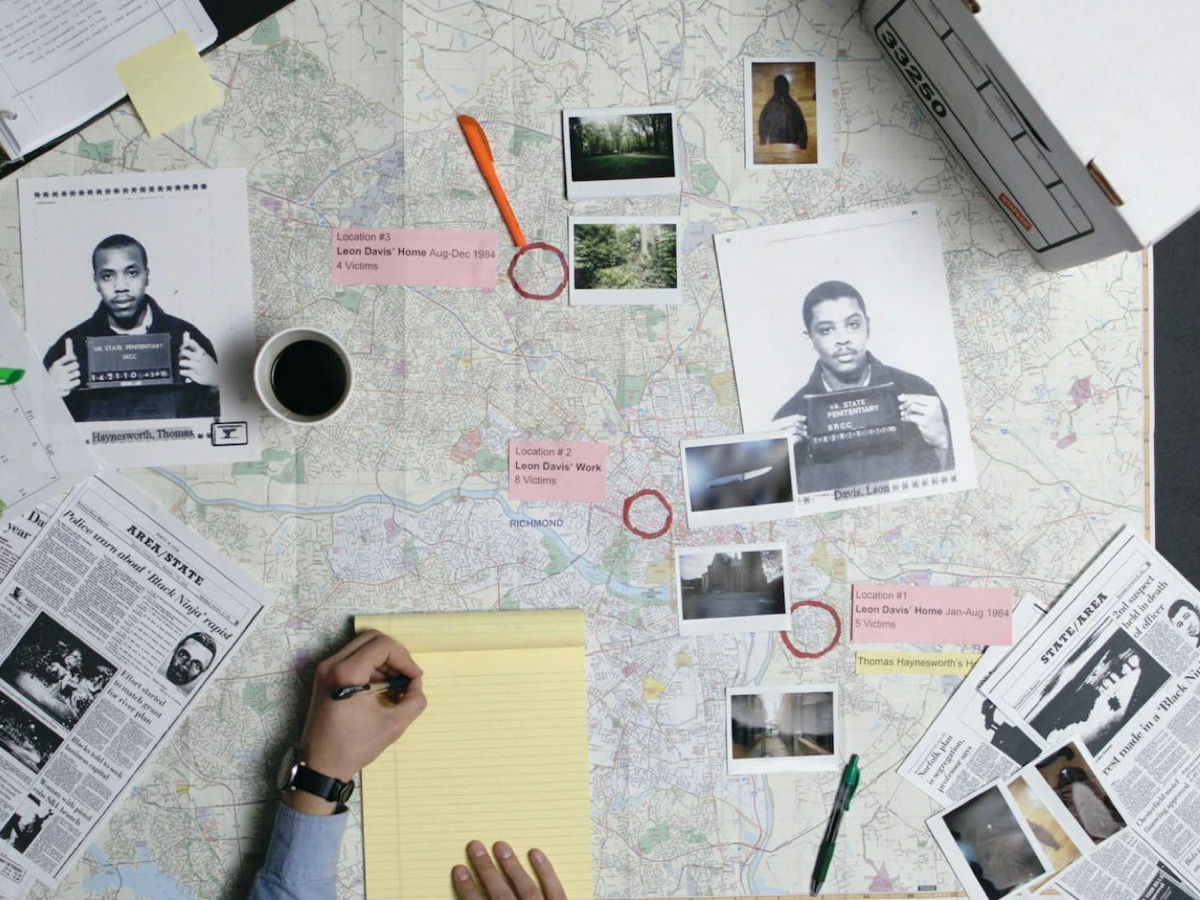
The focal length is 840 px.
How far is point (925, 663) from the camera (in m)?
0.929
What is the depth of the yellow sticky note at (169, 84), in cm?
90.9
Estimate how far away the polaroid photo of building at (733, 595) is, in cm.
92.2
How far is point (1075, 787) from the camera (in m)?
0.927
